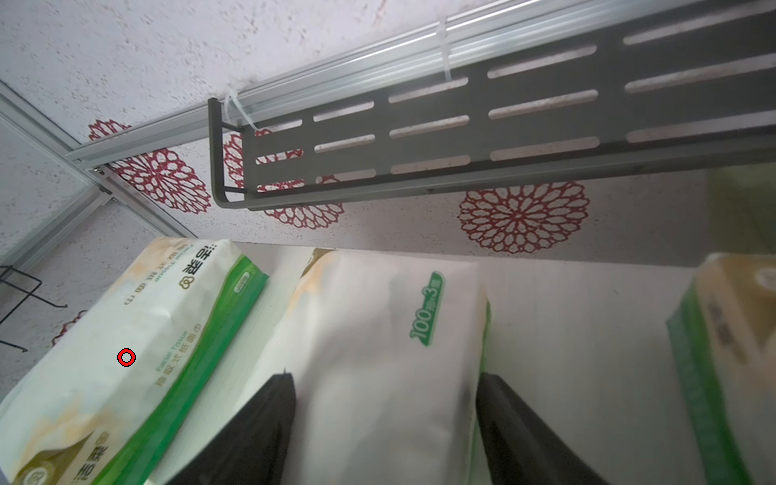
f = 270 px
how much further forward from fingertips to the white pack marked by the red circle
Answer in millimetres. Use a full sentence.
Along the gripper's pointing direction, the white pack marked by the red circle lies ahead of the fingertips by 40 mm.
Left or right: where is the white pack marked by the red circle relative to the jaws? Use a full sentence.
Measured against the claw, the white pack marked by the red circle lies left.
